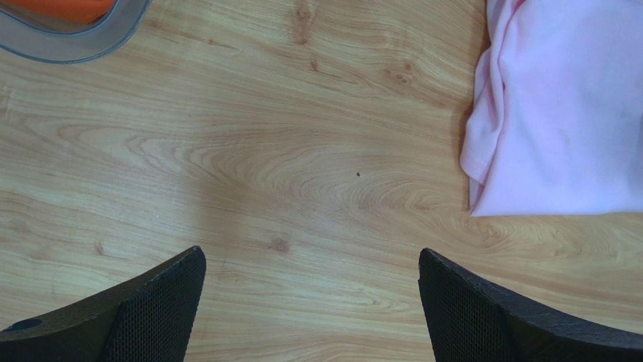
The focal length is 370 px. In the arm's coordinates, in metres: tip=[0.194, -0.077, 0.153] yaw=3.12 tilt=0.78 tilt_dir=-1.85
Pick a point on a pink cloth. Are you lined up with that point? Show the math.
Pink cloth: pixel (568, 155)
Going straight down, the gripper lands at: (265, 210)
Offset right in the image: about 0.278 m
Offset up in the image: about 0.048 m
Image right, in the arm's axes = (cos(yaw), sin(yaw)) = (cos(3.12), sin(3.12)) = (-1.000, 0.022)
Image up, in the arm's axes = (-sin(yaw), cos(yaw)) = (-0.022, -1.000)
Move = offset right * image right + offset up * image up = 0.278 * (-1.000, 0.022) + 0.048 * (-0.022, -1.000) = (-0.279, -0.042) m
Target = tip + move = (0.194, -0.077) + (-0.279, -0.042) = (-0.085, -0.119) m
Length of the move = sqrt((-0.279)^2 + (-0.042)^2) = 0.282 m
Lined up (within 0.02 m)? 0.282 >= 0.02, so no
